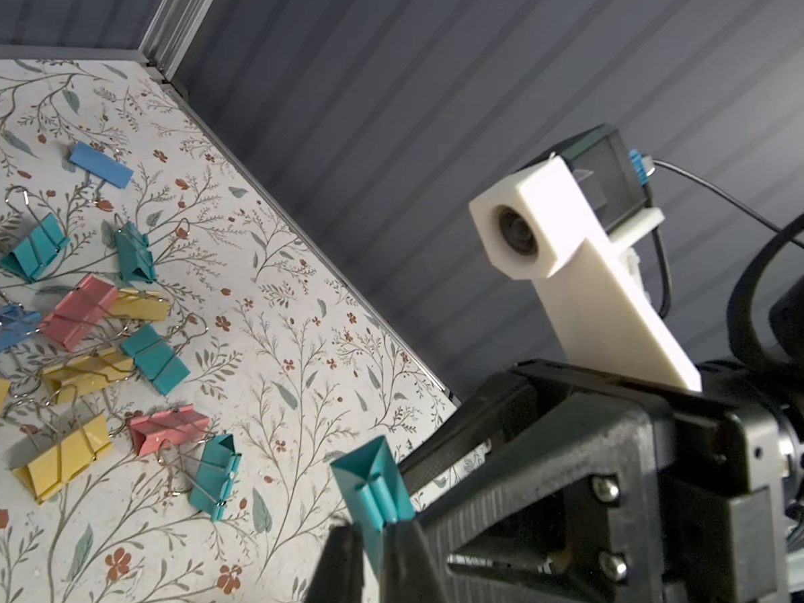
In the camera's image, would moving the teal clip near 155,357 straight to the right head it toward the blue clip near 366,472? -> yes
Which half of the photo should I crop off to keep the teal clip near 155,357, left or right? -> right
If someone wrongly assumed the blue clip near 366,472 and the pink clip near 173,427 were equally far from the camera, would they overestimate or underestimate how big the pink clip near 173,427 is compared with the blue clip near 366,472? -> underestimate
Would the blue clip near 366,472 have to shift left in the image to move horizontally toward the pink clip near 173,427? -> yes
